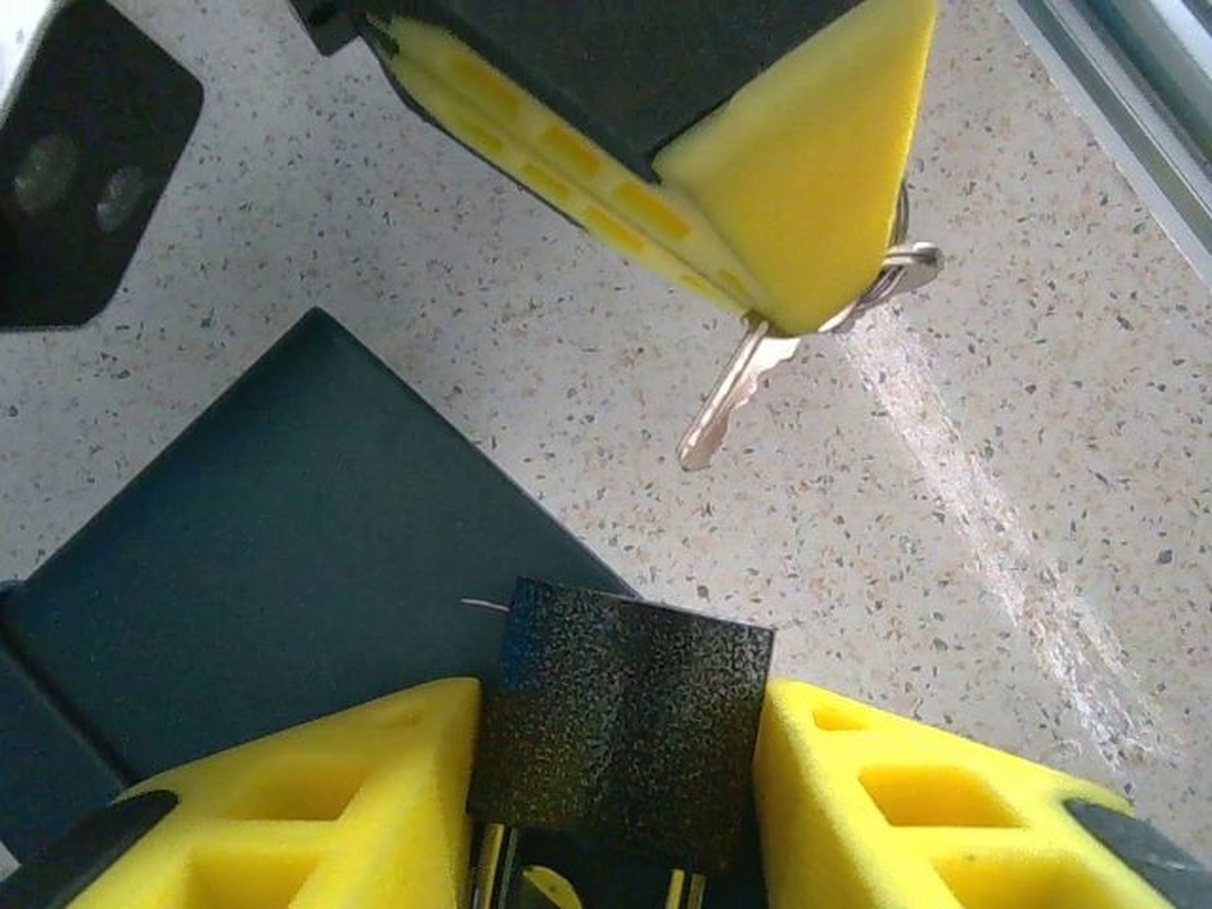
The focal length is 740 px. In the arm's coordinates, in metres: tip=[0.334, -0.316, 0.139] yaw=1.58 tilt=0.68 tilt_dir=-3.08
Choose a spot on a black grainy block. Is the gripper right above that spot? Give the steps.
Black grainy block: pixel (625, 701)
Spot straight below the gripper: (615, 724)
Error right in the image ≈ 0.001 m
Error up in the image ≈ 0.004 m
Image right, in the arm's axes = (cos(yaw), sin(yaw)) = (cos(1.58), sin(1.58)) = (-0.009, 1.000)
Image up, in the arm's axes = (-sin(yaw), cos(yaw)) = (-1.000, -0.009)
Move = error right × image right + error up × image up = 0.001 × (-0.009, 1.000) + 0.004 × (-1.000, -0.009) = (-0.004, 0.001) m
Goal = tip + move = (0.334, -0.316) + (-0.004, 0.001) = (0.330, -0.315) m
Length of the move = √((-0.004)² + 0.001²) = 0.004 m
Lined up (within 0.02 m)? 0.004 < 0.02, so yes
